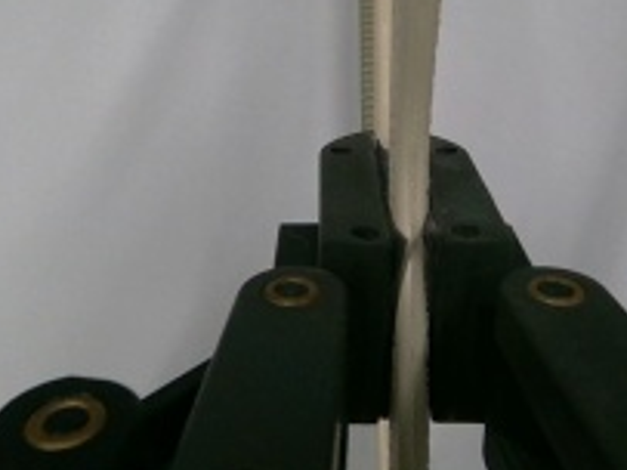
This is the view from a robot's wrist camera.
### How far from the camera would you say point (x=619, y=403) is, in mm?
Approximately 60 millimetres.

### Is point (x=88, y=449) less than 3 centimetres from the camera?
No

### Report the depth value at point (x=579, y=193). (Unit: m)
Roughly 0.172 metres from the viewpoint.

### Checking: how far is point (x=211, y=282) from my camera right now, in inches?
Depth: 6.8 inches.

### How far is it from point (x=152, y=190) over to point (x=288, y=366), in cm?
They're about 12.3 centimetres apart.

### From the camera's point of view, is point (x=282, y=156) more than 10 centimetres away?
Yes

